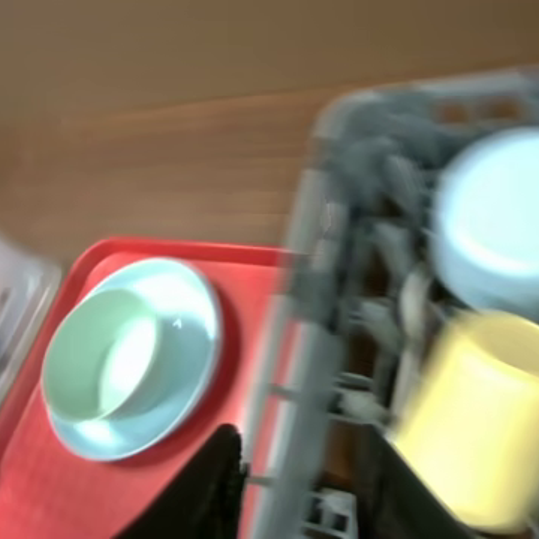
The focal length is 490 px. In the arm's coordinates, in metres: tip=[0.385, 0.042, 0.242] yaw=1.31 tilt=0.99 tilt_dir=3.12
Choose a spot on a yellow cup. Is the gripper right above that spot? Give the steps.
Yellow cup: at (496, 404)
Where the gripper would land: (435, 514)
Offset right in the image ≈ 0.042 m
Offset up in the image ≈ 0.036 m
Image right, in the arm's axes = (cos(yaw), sin(yaw)) = (cos(1.31), sin(1.31)) = (0.258, 0.966)
Image up, in the arm's axes = (-sin(yaw), cos(yaw)) = (-0.966, 0.258)
Move = offset right × image right + offset up × image up = 0.042 × (0.258, 0.966) + 0.036 × (-0.966, 0.258) = (-0.024, 0.050) m
Target = tip + move = (0.385, 0.042) + (-0.024, 0.050) = (0.361, 0.092) m
Distance to move = √((-0.024)² + 0.050²) = 0.055 m
Lined up (within 0.02 m)? 0.055 ≥ 0.02, so no
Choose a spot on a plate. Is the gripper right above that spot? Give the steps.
Plate: at (169, 283)
Where the gripper would land: (435, 514)
Offset right in the image ≈ -0.220 m
Offset up in the image ≈ 0.198 m
Image right, in the arm's axes = (cos(yaw), sin(yaw)) = (cos(1.31), sin(1.31)) = (0.258, 0.966)
Image up, in the arm's axes = (-sin(yaw), cos(yaw)) = (-0.966, 0.258)
Move = offset right × image right + offset up × image up = -0.220 × (0.258, 0.966) + 0.198 × (-0.966, 0.258) = (-0.248, -0.161) m
Target = tip + move = (0.385, 0.042) + (-0.248, -0.161) = (0.137, -0.119) m
Distance to move = √((-0.248)² + (-0.161)²) = 0.296 m
Lined up (within 0.02 m)? 0.296 ≥ 0.02, so no
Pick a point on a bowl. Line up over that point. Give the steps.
Bowl: at (99, 373)
Where the gripper would land: (435, 514)
Offset right in the image ≈ -0.289 m
Offset up in the image ≈ 0.121 m
Image right, in the arm's axes = (cos(yaw), sin(yaw)) = (cos(1.31), sin(1.31)) = (0.258, 0.966)
Image up, in the arm's axes = (-sin(yaw), cos(yaw)) = (-0.966, 0.258)
Move = offset right × image right + offset up × image up = -0.289 × (0.258, 0.966) + 0.121 × (-0.966, 0.258) = (-0.191, -0.248) m
Target = tip + move = (0.385, 0.042) + (-0.191, -0.248) = (0.194, -0.206) m
Distance to move = √((-0.191)² + (-0.248)²) = 0.313 m
Lined up to begin with (within 0.02 m)? 0.313 ≥ 0.02, so no
